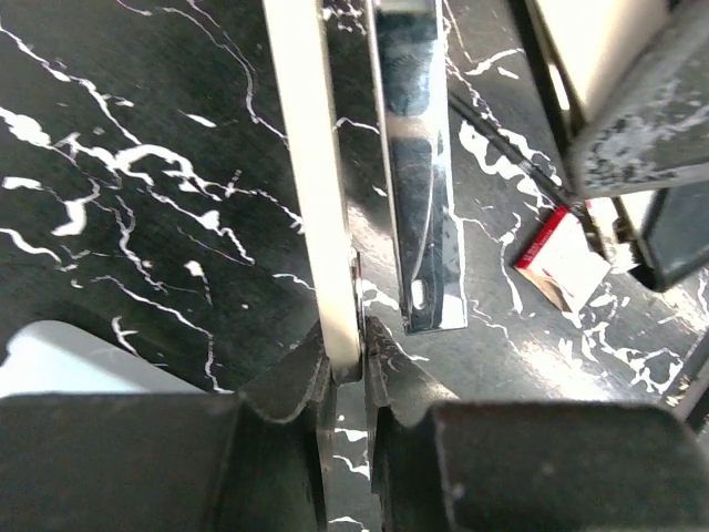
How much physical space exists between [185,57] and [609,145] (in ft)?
0.506

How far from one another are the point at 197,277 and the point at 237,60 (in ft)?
0.293

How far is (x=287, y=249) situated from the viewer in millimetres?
187

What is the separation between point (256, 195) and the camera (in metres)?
0.181

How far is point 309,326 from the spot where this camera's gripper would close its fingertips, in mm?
50

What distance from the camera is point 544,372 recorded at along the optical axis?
0.233m

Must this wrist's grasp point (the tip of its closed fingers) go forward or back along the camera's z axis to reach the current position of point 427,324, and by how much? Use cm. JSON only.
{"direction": "back", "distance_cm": 3.3}

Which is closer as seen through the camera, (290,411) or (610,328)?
(290,411)

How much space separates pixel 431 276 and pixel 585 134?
4.7 centimetres

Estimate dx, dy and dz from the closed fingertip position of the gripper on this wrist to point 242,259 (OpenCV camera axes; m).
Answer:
(-0.046, -0.024, 0.034)

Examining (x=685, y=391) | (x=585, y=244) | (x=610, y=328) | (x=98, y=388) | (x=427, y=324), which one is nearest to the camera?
(x=427, y=324)

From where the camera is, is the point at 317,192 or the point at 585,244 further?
the point at 585,244

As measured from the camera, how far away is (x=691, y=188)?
0.087m

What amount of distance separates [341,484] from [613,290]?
0.585 ft

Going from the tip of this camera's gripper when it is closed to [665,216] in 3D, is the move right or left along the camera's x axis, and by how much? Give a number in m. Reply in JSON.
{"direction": "right", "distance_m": 0.068}

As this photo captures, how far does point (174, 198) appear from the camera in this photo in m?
0.173

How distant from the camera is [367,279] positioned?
0.653 ft

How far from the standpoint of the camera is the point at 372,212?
0.640ft

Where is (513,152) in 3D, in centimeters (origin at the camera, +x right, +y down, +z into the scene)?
(7.7, -5.7, 20.9)

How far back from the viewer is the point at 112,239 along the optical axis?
6.65 inches

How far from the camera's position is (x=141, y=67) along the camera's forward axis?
16.3cm

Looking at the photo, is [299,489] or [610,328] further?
[610,328]

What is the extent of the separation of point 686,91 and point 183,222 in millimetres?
163

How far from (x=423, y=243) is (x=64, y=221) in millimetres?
140

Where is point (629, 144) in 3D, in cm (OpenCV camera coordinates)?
(5.2, -2.4, 8.2)

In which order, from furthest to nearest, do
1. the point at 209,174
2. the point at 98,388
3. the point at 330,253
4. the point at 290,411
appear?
the point at 209,174
the point at 98,388
the point at 330,253
the point at 290,411

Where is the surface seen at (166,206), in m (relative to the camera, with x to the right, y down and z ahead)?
(-0.076, -0.025, 0.172)
